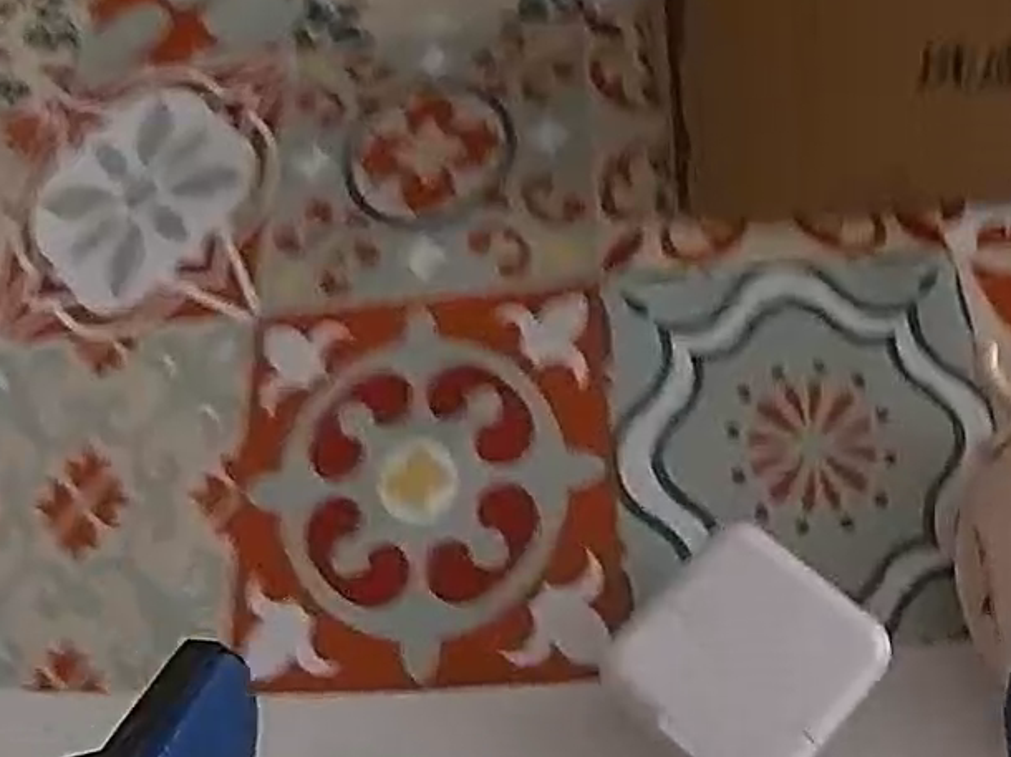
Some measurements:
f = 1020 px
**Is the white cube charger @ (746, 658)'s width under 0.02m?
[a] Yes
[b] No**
[b]

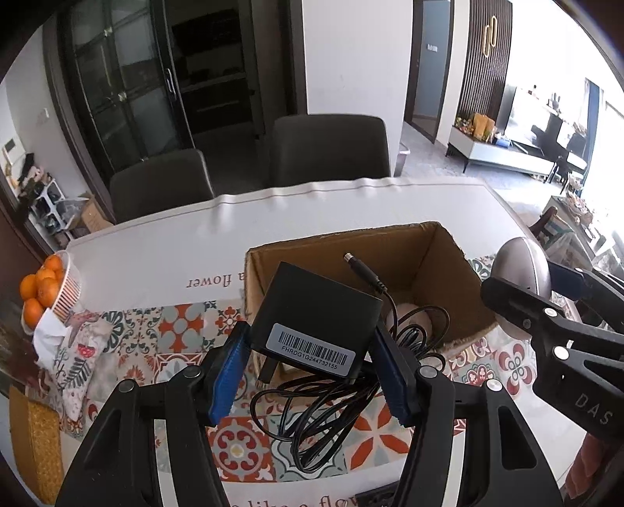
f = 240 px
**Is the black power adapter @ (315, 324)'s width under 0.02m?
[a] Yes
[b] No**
[b]

